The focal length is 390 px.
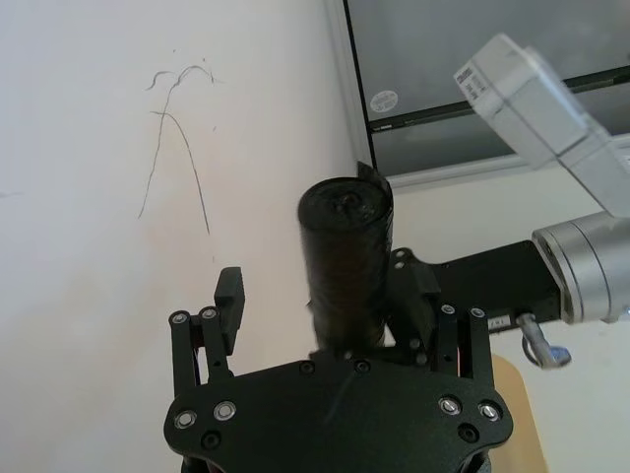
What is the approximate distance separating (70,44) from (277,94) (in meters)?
0.319

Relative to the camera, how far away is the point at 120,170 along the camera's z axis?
0.280 m

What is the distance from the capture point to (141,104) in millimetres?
303

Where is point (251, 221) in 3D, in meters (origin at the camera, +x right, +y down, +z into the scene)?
(-0.073, -0.020, 0.452)

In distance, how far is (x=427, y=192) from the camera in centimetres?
80.6

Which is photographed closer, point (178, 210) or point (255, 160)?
point (178, 210)

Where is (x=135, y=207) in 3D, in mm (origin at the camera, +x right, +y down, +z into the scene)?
(-134, -23, 289)

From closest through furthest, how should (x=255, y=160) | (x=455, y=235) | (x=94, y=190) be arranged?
(x=94, y=190) < (x=255, y=160) < (x=455, y=235)

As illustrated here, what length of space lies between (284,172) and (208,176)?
18.4 centimetres

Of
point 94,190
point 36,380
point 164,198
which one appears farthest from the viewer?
point 164,198

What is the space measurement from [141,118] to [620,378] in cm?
72.6

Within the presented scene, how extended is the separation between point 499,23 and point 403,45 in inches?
7.34

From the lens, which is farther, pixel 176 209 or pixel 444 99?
pixel 444 99

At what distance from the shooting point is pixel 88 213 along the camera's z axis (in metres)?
0.250

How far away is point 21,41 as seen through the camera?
220mm

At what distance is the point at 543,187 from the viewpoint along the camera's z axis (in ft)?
2.443

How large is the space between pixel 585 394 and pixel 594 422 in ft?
0.165

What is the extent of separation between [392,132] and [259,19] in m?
0.470

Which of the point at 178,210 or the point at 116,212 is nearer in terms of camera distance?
the point at 116,212

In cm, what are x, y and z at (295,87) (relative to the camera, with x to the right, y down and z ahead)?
(-2.9, -23.6, 60.5)

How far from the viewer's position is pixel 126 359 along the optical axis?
26.0cm

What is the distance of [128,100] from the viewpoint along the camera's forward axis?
0.291 metres

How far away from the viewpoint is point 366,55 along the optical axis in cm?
80.7
